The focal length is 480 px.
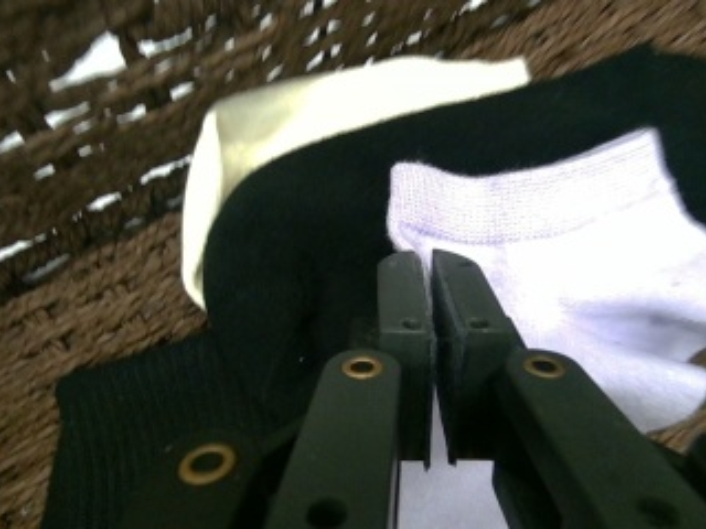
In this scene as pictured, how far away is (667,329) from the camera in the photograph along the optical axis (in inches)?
3.70

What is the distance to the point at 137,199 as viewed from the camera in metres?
0.160

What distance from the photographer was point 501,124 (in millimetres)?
127

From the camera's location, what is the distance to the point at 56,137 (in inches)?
4.80

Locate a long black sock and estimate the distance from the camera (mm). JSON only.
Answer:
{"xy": [314, 208], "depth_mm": 130}

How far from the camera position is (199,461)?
58 mm

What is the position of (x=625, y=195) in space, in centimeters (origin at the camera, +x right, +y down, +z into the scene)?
(5.7, -1.5, 9.8)

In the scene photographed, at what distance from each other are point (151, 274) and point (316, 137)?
0.229 ft

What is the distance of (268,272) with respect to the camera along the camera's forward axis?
5.02 inches

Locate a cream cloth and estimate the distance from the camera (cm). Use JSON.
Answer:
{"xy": [347, 100], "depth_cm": 13.9}

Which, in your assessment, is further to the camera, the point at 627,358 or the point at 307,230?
the point at 307,230

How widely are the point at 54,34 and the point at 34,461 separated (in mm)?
118

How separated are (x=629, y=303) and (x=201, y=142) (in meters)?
0.115

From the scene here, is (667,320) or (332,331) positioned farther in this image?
(332,331)

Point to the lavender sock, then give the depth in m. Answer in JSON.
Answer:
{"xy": [612, 287], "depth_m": 0.091}

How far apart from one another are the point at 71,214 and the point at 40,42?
63 millimetres

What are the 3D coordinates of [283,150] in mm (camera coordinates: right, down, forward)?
(-20, -32, 136)

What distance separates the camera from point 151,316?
0.498ft

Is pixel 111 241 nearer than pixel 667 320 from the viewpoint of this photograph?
No

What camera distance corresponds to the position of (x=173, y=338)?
15.0 cm
